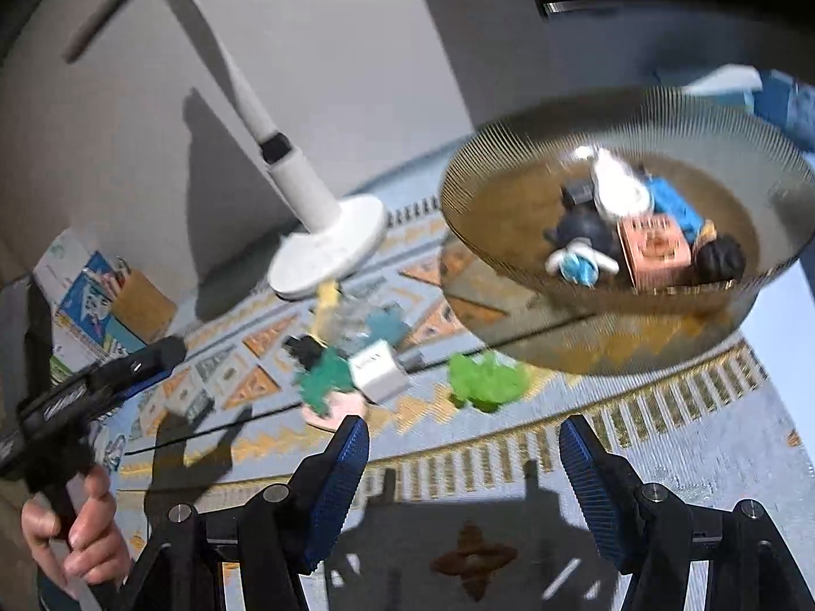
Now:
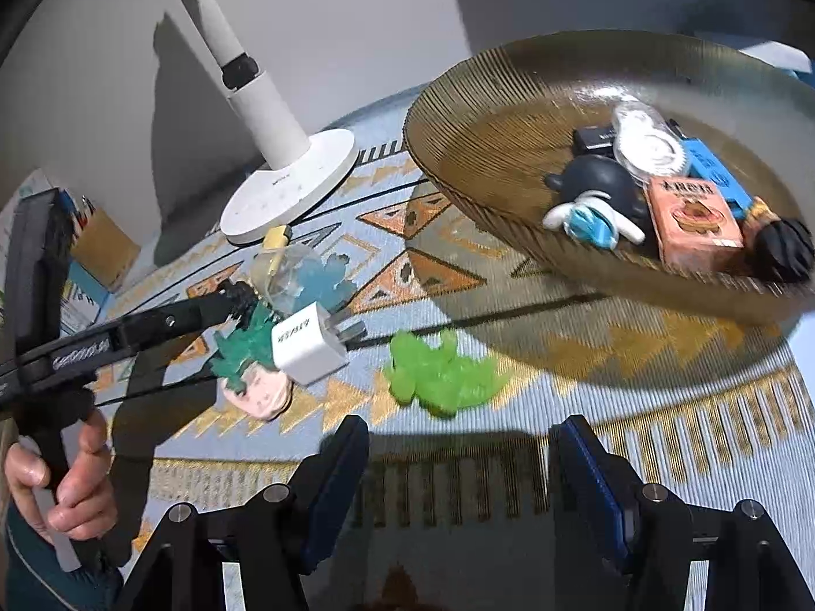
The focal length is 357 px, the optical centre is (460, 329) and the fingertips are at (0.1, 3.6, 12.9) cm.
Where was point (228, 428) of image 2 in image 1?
[311, 445]
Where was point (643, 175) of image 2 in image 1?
[616, 218]
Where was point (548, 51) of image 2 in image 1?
[538, 121]
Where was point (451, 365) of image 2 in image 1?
[493, 374]
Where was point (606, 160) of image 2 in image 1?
[588, 210]
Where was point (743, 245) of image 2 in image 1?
[691, 262]
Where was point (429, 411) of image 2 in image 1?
[479, 408]
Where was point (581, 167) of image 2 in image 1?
[569, 219]
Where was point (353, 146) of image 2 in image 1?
[382, 211]
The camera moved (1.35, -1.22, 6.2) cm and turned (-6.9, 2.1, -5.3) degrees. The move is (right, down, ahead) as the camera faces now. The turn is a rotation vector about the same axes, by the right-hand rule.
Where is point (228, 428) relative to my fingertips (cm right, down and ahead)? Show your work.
In image 1: (311, 445)
Lens distortion: too large to triangulate
Depth ≈ 16.8 cm
Right of the camera ≈ -13.4 cm
Down from the camera ≈ 5.7 cm
Offset = (right, down, depth) - fingertips = (-13.4, 5.7, 16.8) - (0.1, 3.6, 12.9) = (-13.5, 2.1, 3.9) cm
Between the fingers? no
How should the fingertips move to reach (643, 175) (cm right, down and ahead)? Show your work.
In image 1: (616, 218)
Lens distortion: too large to triangulate
Depth ≈ 16.6 cm
Right of the camera ≈ 10.1 cm
Down from the camera ≈ -8.5 cm
Offset = (right, down, depth) - fingertips = (10.1, -8.5, 16.6) - (0.1, 3.6, 12.9) = (10.0, -12.1, 3.7) cm
Between the fingers? no
